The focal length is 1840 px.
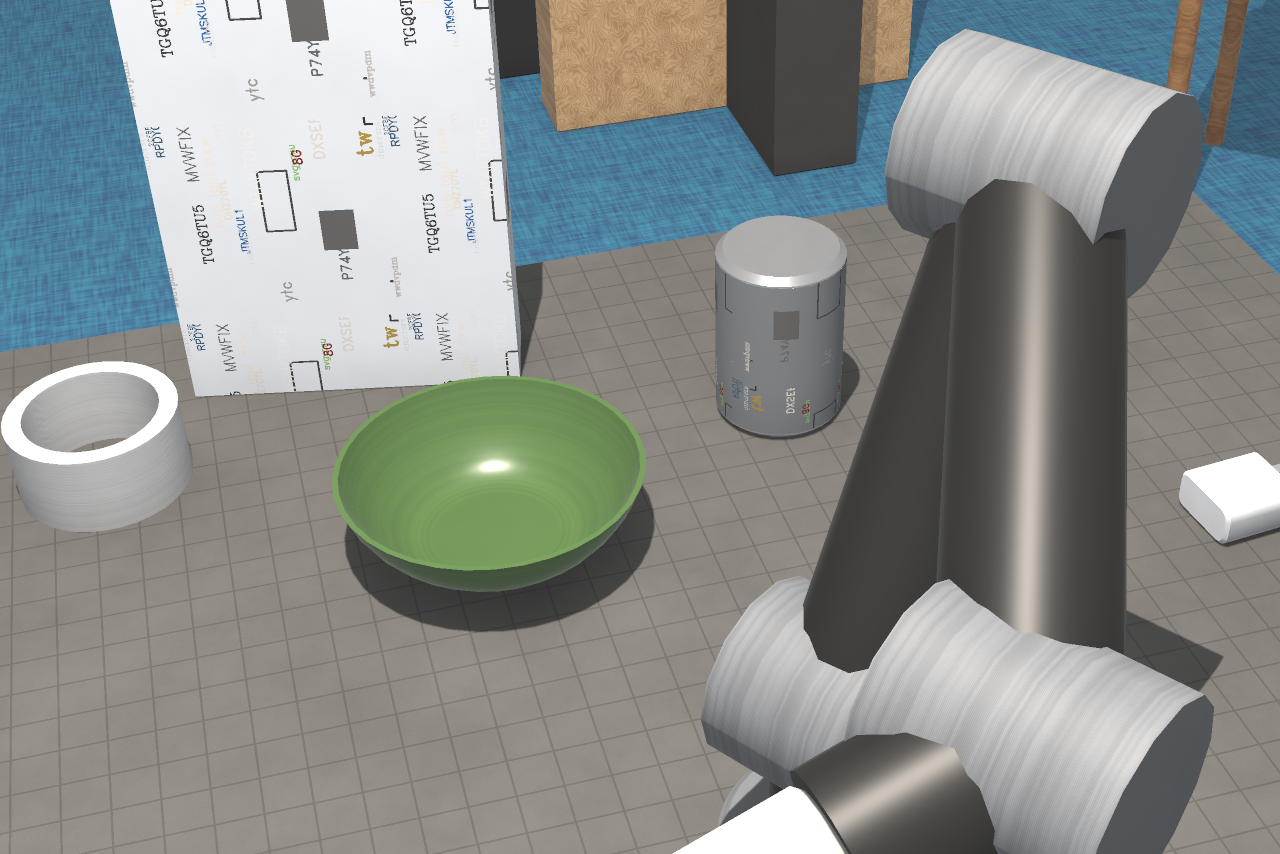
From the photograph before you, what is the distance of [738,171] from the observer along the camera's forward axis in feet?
8.883

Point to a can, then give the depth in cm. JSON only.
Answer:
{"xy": [779, 324], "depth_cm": 102.1}

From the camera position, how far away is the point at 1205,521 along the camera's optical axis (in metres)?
0.992

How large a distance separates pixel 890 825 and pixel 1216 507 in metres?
0.485

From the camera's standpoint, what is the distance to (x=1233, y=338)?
1.139 metres

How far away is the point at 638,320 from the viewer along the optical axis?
1.175 metres

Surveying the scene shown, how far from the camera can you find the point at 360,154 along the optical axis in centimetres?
102.7

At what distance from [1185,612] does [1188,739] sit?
38.7 cm

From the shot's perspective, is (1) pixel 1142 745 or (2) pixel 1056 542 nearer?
(1) pixel 1142 745

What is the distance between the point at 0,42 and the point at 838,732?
280.7 cm

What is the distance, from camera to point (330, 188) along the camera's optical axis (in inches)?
40.92

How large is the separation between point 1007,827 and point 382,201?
1.987ft

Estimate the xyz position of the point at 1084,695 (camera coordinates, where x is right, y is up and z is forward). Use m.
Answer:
(0.135, -0.081, 0.558)

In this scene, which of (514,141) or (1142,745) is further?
(514,141)

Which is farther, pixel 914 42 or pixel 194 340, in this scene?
pixel 914 42

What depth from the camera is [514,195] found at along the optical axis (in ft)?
8.763

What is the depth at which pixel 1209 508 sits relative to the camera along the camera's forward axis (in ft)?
3.231

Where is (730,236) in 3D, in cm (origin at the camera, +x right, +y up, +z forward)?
(5.1, 10.8, 104.3)
